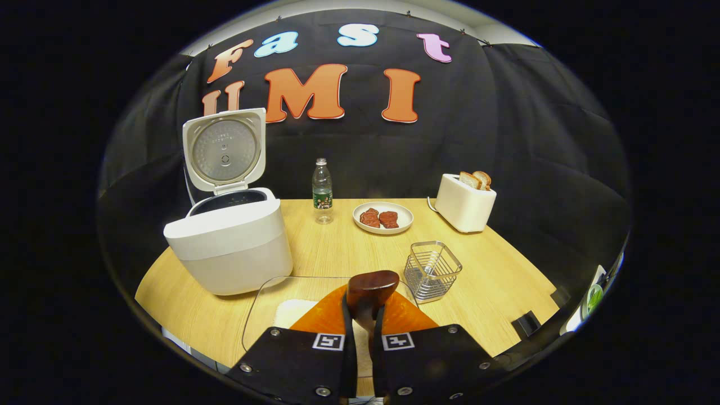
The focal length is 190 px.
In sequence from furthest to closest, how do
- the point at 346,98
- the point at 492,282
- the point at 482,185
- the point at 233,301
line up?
the point at 346,98 → the point at 482,185 → the point at 492,282 → the point at 233,301

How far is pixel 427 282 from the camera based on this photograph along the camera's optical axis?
272 millimetres

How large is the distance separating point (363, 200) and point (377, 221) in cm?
23.4

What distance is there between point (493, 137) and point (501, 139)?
0.182 ft

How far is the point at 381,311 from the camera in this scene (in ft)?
0.262

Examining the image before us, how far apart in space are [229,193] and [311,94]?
1.788ft

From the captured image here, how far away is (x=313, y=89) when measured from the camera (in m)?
0.573

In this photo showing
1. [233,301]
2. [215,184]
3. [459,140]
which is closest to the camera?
[233,301]

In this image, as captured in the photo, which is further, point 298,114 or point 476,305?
point 298,114

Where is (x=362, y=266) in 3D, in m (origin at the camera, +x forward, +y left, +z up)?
(0.385, 0.000, -0.152)

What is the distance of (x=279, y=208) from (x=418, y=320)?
0.871 feet

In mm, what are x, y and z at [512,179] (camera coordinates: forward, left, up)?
(642, -730, 153)

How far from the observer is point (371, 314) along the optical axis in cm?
8.2

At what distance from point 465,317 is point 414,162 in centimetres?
71.0

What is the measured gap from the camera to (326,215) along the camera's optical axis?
0.574 m

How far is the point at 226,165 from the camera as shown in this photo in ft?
1.239

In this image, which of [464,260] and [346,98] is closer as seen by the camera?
[464,260]

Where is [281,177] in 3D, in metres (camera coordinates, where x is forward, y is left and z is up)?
(0.757, 0.372, 0.152)

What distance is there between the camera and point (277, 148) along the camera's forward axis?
0.690m

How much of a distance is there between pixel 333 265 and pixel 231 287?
23.2 cm

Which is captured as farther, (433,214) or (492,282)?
(433,214)

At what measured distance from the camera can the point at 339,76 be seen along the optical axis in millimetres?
552

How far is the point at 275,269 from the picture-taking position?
0.278m
